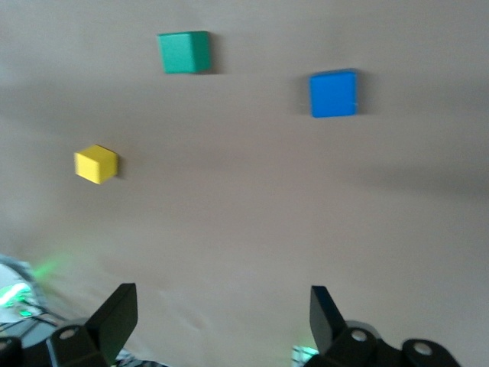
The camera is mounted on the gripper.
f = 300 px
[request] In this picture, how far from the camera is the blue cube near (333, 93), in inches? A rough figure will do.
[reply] Estimated at 14 inches.
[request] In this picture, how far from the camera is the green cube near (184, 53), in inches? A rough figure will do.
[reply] Estimated at 15 inches.
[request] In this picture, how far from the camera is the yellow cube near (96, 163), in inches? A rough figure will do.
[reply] Estimated at 21 inches.
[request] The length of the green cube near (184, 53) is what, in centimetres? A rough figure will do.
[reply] It measures roughly 7 centimetres.
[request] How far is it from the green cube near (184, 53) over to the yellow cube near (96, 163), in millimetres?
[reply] About 274 millimetres, straight-line.
